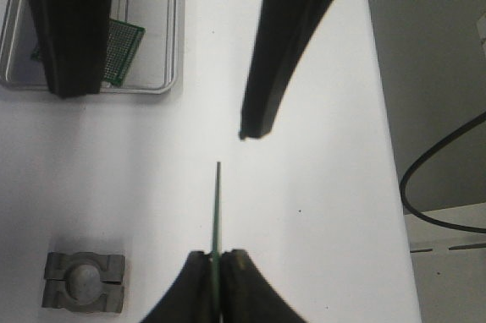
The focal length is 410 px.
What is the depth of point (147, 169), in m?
0.323
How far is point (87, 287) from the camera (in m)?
0.289
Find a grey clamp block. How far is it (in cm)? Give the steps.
Location: (84, 281)
Endpoints: (45, 279), (122, 284)
Size in pixels = √((122 − 45)² + (284 − 279)²) = 77 px
True size ≈ 5.1 cm
Depth = focal length × true size / size in pixels = 410 × 5.1 / 77 = 27.2 cm
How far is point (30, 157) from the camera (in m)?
0.319
